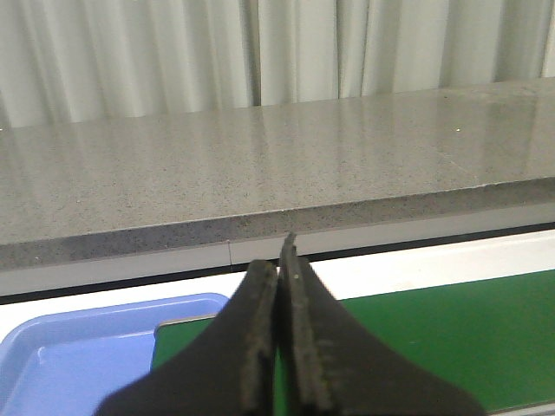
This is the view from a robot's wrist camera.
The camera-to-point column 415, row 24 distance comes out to 117 cm.
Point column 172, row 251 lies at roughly 60 cm from the camera.
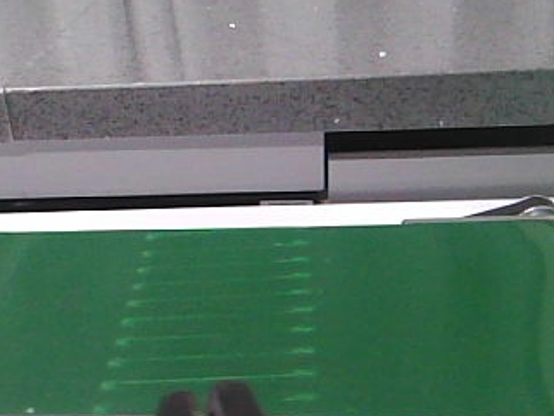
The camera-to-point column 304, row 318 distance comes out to 35 cm.
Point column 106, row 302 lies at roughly 37 cm from the camera.
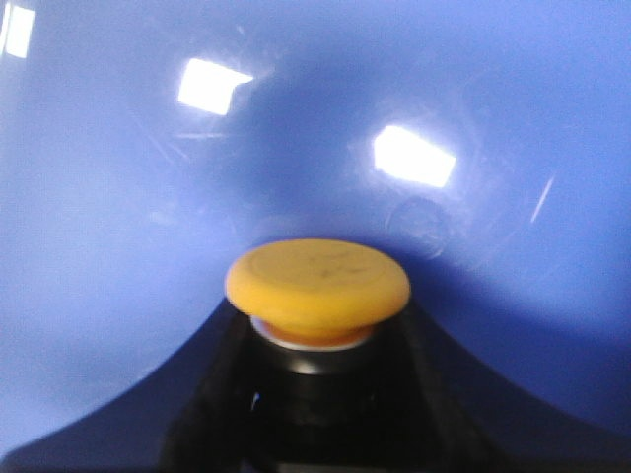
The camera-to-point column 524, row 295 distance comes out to 12 cm.
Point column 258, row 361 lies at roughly 10 cm from the camera.
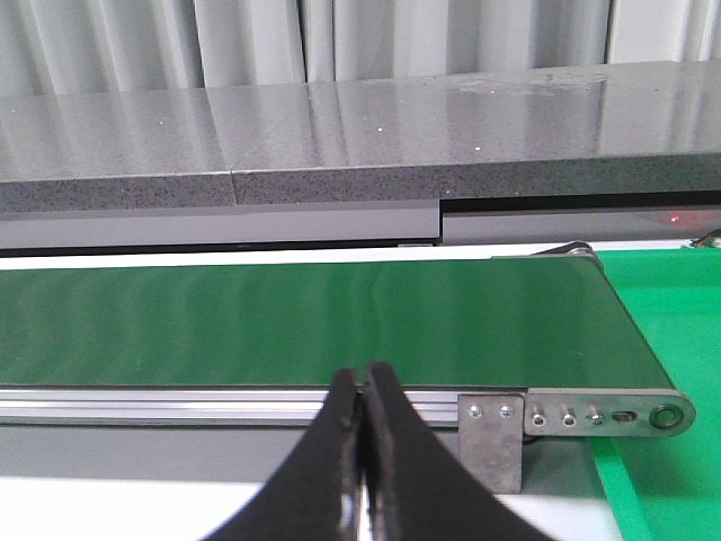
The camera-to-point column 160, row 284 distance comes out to 42 cm.
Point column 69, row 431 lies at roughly 39 cm from the camera.
